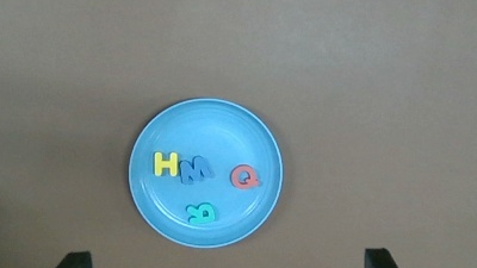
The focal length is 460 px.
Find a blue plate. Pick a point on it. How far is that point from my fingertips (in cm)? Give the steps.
Where the fingertips would meet: at (229, 255), depth ≈ 16.4 cm
Blue plate: at (205, 172), depth ≈ 61.2 cm
Ahead = object depth - fingertip depth = 61.2 - 16.4 = 44.8 cm
Right of the fingertips ≈ -6.1 cm
Down from the fingertips ≈ 5.2 cm
Total distance = √(ahead² + right² + down²) = √(44.8² + (-6.1)² + 5.2²) = 45.5 cm
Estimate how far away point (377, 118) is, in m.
0.631
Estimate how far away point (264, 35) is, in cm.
61.3
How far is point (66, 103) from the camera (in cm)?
60.1
